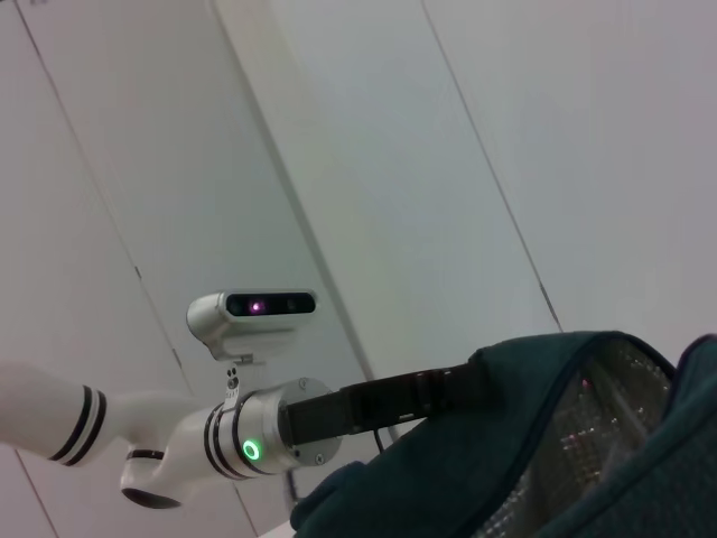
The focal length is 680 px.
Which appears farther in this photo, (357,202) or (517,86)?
(357,202)

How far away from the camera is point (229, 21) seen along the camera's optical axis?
1326 mm

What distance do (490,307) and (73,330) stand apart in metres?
0.846

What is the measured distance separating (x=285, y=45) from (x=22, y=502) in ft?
3.058

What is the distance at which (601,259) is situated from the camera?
24.13 inches

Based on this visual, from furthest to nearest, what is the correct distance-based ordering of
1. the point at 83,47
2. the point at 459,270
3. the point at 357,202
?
the point at 83,47
the point at 357,202
the point at 459,270

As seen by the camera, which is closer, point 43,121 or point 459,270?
point 459,270

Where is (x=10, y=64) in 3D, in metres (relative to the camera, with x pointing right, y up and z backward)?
(-0.686, 0.399, -1.320)

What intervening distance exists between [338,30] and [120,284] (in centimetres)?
69.6

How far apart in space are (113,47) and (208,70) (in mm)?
187

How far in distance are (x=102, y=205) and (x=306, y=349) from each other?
485 millimetres

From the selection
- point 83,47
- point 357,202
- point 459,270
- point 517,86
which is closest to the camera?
point 517,86

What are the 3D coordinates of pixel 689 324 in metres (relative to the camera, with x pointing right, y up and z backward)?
(0.261, -0.043, -0.552)

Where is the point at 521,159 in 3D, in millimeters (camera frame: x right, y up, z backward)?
(150, 108, -657)

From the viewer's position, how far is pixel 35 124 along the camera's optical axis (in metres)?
1.317

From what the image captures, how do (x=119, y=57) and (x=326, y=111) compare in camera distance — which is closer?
(x=326, y=111)

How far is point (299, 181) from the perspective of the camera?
4.330 ft

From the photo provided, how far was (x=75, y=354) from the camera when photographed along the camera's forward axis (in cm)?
129.0

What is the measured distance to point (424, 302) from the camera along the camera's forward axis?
1.006m

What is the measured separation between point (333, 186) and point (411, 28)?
1.484 feet

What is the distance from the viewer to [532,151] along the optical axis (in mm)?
636

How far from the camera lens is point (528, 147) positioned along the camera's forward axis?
0.641 meters

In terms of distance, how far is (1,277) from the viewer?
50.35 inches
